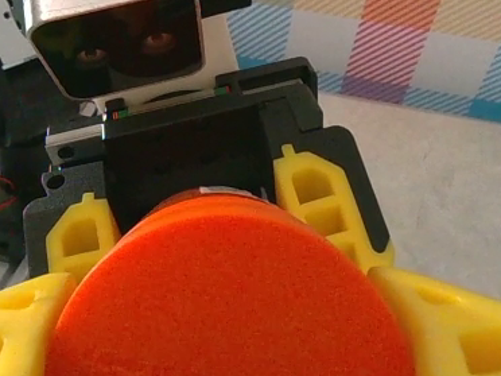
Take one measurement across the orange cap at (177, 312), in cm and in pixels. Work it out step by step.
Physical span ≈ 4.5 cm
Endpoints: (62, 312), (391, 312)
Span in pixels = 391 - 62 = 329 px
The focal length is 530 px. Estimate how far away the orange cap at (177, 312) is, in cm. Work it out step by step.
Depth = focal length × physical span / span in pixels = 530 × 4.5 / 329 = 7.2 cm
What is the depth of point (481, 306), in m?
0.08
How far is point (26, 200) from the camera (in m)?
0.50
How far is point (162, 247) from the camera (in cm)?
7.4
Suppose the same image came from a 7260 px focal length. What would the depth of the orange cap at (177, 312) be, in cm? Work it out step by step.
Depth = focal length × physical span / span in pixels = 7260 × 4.5 / 329 = 99.3 cm
